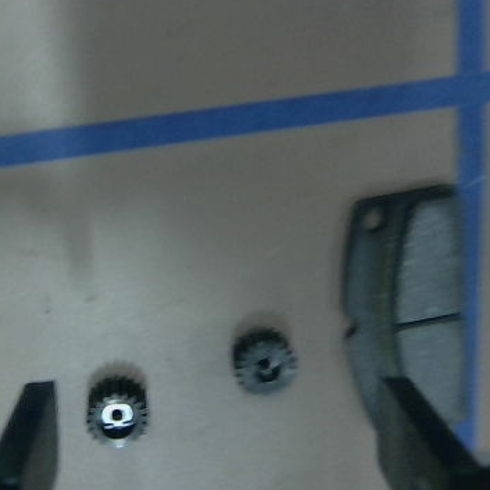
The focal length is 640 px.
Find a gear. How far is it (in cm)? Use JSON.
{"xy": [264, 361], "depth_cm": 22.6}
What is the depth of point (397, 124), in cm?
21.3
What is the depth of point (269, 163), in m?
0.213
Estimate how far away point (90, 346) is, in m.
0.224
